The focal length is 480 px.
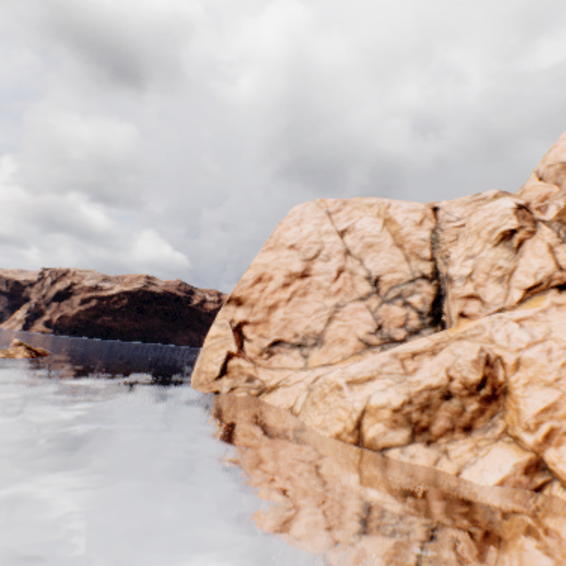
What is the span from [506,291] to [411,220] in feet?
67.4

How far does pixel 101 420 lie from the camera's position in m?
35.4

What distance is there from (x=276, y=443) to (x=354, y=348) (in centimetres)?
2601

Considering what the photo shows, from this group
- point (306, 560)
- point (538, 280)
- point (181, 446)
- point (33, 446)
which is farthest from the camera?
point (538, 280)

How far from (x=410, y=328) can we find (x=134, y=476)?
136ft

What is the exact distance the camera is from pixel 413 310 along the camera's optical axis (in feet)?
198

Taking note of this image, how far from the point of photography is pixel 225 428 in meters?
37.7

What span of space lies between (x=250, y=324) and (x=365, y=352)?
50.6 ft

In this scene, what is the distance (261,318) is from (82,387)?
981 inches

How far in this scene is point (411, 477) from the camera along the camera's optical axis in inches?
1214

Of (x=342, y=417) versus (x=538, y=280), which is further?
(x=538, y=280)

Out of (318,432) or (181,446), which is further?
(318,432)

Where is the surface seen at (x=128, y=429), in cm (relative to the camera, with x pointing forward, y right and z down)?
(3382, -1092, 1018)

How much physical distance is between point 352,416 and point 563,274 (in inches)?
861

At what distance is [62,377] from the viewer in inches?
2052

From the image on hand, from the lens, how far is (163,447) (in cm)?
3069

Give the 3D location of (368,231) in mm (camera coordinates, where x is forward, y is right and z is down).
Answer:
(68339, 11611, -7460)

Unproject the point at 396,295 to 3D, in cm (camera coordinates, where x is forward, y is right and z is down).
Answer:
(6217, 1394, 139)

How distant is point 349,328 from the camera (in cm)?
6107

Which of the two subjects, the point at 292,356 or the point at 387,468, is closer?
the point at 387,468

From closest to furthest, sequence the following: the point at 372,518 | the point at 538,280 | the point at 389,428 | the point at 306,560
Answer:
the point at 306,560 < the point at 372,518 < the point at 389,428 < the point at 538,280

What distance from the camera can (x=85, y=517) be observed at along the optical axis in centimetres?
1984

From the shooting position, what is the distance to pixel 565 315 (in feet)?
134
